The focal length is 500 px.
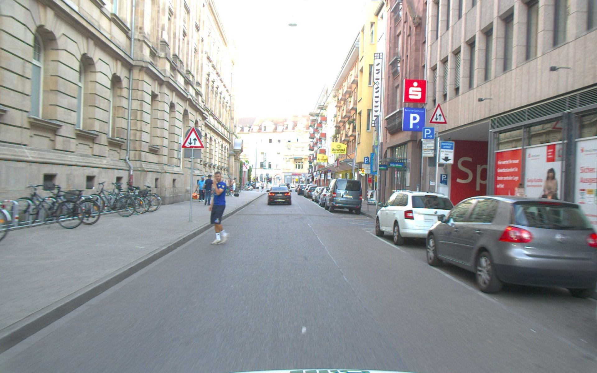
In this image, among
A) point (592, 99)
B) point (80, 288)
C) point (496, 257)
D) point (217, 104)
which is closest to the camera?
point (80, 288)

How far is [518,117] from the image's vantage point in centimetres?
1703

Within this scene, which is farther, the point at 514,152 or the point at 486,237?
the point at 514,152

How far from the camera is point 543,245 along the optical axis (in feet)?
23.8

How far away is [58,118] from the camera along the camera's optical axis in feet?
54.3

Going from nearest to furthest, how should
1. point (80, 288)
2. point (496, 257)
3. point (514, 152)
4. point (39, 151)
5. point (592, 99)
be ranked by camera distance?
point (80, 288)
point (496, 257)
point (592, 99)
point (39, 151)
point (514, 152)

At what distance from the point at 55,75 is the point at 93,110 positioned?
3430 millimetres

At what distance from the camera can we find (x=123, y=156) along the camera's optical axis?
23.5 metres

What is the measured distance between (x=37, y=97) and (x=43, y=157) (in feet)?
7.13

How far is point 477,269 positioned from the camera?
8232mm

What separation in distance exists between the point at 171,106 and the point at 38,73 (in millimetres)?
14217

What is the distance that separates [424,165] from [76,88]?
59.0 feet

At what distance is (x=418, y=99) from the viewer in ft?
89.7

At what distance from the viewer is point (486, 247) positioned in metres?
8.15

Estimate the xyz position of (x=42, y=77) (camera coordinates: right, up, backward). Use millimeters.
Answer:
(-8480, 3294, -16323)

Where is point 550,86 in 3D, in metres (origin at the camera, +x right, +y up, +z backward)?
(7.32, 2.75, -14.89)

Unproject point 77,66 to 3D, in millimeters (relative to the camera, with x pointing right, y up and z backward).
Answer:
(-8057, 3989, -17927)

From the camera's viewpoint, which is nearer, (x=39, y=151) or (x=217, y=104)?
(x=39, y=151)

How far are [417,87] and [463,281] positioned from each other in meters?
20.4

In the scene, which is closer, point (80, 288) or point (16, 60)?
point (80, 288)

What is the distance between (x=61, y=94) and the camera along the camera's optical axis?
16662 mm

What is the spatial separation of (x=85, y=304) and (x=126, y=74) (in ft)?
63.2

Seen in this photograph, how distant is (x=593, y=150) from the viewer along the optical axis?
12939 mm
